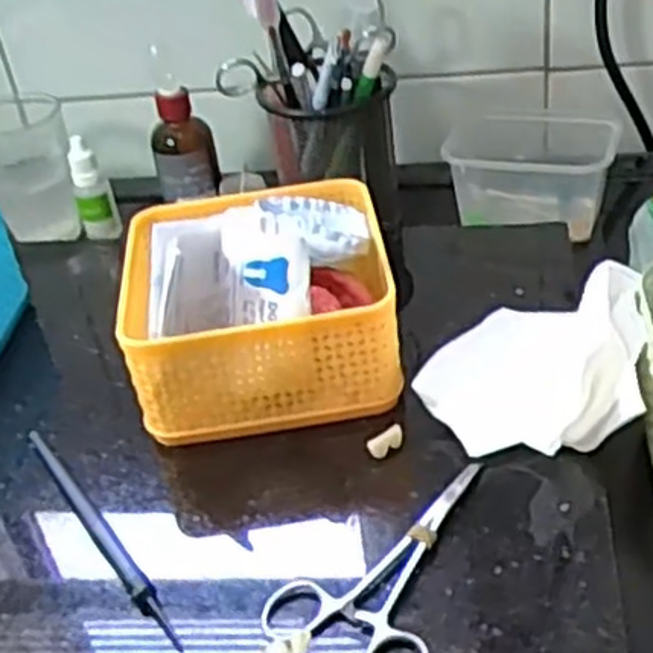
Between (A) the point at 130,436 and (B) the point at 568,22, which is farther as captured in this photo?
(B) the point at 568,22

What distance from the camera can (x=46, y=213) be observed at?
69.0 centimetres

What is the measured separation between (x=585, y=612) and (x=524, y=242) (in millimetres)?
278

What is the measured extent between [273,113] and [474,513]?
0.295 metres

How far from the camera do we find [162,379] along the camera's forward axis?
44.5 centimetres

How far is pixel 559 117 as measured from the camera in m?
0.707

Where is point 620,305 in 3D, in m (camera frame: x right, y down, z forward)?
(0.134, -0.010, 0.438)

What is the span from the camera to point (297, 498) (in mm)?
442

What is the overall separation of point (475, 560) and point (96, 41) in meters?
0.609

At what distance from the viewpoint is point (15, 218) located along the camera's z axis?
67.3cm

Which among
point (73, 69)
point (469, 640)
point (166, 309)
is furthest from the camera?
point (73, 69)

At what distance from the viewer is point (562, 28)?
26.40 inches

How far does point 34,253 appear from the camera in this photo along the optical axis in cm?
69.0

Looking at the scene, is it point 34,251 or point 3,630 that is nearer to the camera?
point 3,630

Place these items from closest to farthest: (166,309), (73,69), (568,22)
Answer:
(166,309) → (568,22) → (73,69)

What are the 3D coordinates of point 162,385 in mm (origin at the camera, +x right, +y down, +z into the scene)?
(-76, 28, 448)

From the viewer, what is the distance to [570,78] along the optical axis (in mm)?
697

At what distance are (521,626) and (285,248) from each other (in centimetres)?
19.1

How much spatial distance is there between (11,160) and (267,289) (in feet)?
0.944

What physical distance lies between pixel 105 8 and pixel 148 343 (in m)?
0.508

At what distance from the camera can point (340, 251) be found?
483 mm

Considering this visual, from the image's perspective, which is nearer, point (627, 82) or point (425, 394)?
point (425, 394)

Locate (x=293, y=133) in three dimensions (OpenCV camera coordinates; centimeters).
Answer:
(-2.1, -12.3, 61.9)
